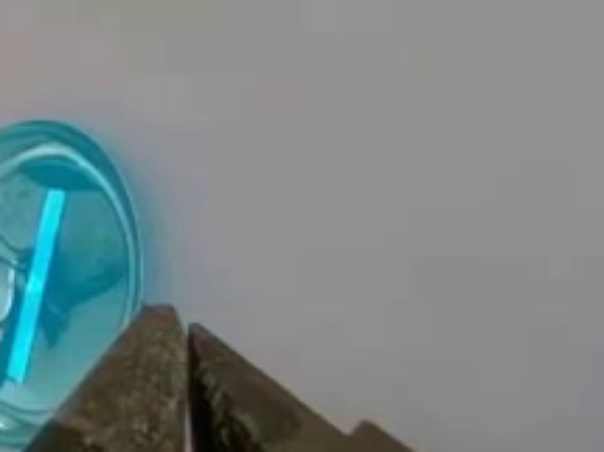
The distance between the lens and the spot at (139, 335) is 9.6cm.
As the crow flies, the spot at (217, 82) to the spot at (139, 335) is 29.8cm.
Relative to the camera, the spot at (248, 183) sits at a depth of 37.2cm.
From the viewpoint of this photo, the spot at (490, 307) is 32.0cm away.
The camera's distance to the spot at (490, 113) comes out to 32.8cm.
